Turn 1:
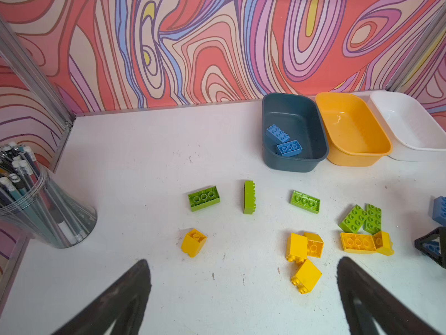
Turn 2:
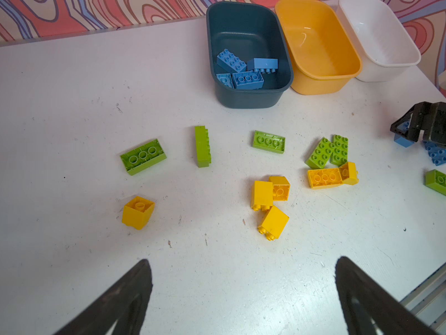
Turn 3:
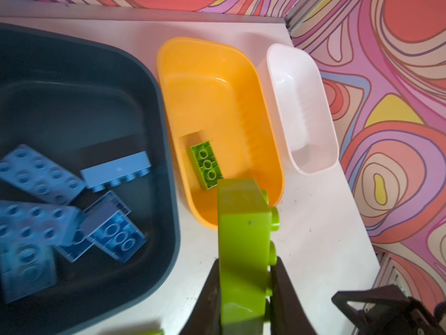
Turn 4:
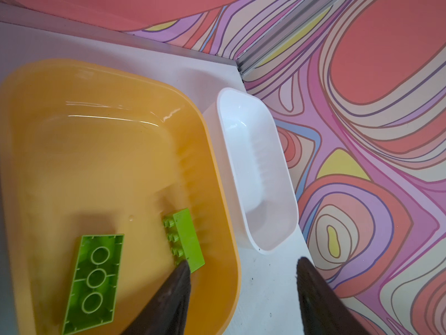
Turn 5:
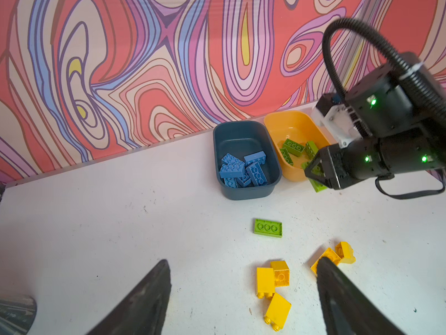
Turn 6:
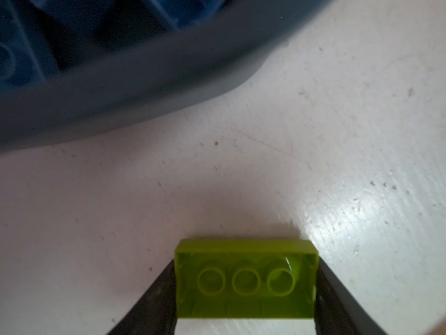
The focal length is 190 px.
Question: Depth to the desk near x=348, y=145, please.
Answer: about 8.4 cm

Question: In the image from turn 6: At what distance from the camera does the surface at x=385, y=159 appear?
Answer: about 8.3 cm

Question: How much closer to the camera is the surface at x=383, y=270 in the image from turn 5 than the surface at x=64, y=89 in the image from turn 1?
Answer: 20.1 cm

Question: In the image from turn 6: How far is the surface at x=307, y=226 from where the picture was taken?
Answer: about 9.2 cm

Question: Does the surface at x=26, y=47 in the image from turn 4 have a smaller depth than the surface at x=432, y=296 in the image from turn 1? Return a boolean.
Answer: true

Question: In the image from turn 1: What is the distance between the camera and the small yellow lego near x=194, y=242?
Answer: about 35.5 cm

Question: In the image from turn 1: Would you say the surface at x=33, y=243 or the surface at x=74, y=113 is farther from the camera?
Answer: the surface at x=74, y=113

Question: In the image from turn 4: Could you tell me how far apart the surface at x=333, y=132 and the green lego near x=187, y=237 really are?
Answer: about 39.8 cm

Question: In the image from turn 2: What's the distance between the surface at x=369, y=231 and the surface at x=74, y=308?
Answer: about 47.6 cm

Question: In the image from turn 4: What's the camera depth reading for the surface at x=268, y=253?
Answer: about 25.7 cm

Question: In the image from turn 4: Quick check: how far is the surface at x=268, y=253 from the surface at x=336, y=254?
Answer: about 37.5 cm

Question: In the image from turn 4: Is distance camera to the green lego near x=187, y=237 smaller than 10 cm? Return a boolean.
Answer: false

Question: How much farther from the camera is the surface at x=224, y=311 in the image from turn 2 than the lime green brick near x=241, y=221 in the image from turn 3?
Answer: 21.0 cm

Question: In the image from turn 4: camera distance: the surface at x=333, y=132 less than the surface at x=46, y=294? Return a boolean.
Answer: false

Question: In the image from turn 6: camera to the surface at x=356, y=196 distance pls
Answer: about 8.7 cm

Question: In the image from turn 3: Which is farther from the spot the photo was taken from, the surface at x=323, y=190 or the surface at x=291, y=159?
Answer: the surface at x=323, y=190

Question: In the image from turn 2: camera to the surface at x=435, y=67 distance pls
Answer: about 50.4 cm

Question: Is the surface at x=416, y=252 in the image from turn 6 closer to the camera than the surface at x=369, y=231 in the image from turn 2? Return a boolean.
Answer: true

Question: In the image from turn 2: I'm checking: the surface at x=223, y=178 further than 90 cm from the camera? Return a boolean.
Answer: false

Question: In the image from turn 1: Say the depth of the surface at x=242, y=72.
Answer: about 60.4 cm

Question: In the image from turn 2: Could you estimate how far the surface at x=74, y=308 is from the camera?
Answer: about 27.5 cm

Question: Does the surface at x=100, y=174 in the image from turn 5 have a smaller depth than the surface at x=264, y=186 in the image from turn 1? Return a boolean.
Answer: false

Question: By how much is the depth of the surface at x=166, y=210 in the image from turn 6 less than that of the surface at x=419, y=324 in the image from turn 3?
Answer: 7.2 cm

